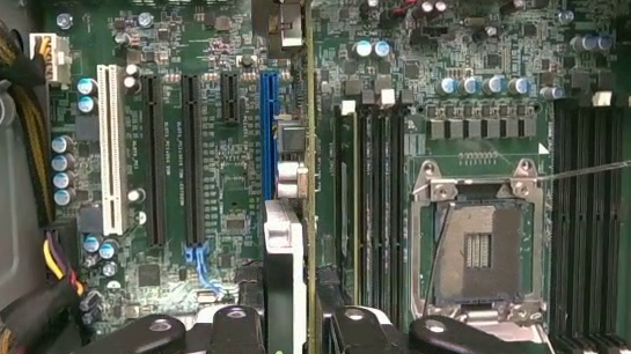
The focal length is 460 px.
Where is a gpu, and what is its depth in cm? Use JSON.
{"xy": [285, 281], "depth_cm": 12.9}
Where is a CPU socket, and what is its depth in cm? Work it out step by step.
Location: (482, 252)
Opposite edges: (410, 240), (543, 240)
Size in the image = 543 - 410 = 133 px
Real size: about 7.8 cm
Distance from the camera = focal length * real size / size in the image = 460 * 7.8 / 133 = 27.0 cm
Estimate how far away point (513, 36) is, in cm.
24.9
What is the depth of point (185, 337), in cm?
10.0
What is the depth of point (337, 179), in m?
0.24
